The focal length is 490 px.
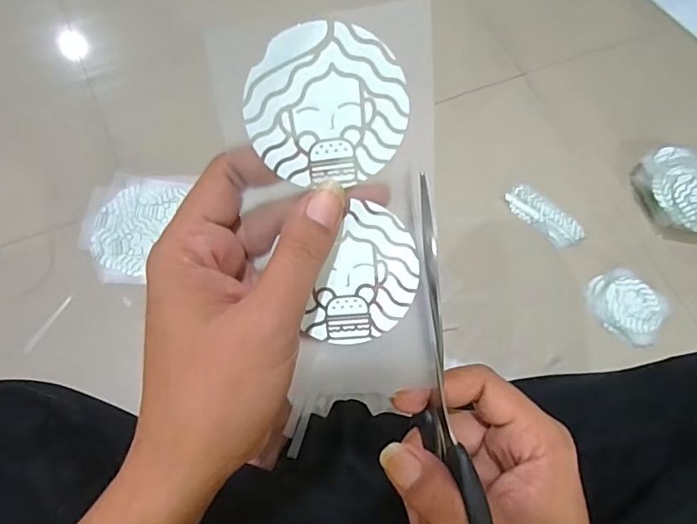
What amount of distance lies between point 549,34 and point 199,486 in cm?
84.8

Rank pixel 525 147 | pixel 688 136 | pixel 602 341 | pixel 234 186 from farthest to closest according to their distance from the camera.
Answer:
pixel 688 136
pixel 525 147
pixel 602 341
pixel 234 186

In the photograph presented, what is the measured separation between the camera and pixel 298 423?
18.60 inches

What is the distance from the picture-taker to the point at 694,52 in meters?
0.834

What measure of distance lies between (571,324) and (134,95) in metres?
0.681

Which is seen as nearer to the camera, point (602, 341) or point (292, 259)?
point (292, 259)

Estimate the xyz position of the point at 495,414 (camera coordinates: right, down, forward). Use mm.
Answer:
(76, 79, 260)

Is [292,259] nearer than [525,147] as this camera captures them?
Yes

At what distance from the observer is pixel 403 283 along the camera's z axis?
8.94 inches

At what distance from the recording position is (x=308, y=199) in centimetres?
21.3

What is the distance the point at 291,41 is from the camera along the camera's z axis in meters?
0.190

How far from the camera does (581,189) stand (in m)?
0.705

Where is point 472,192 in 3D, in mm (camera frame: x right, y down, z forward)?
(170, -96, 678)

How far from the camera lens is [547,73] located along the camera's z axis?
30.02 inches

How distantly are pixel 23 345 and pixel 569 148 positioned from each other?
0.758 meters

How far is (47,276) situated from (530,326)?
57.8 cm

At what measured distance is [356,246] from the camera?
230mm

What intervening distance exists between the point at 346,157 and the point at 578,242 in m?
0.545

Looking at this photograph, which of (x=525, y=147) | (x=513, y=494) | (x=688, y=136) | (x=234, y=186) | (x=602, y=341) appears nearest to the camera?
(x=234, y=186)

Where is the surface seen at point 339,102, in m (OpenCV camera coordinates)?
(-0.004, -0.067, 0.204)

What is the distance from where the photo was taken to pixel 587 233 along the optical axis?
0.674 metres

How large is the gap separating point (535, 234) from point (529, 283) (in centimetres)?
7.3

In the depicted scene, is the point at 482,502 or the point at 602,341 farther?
the point at 602,341
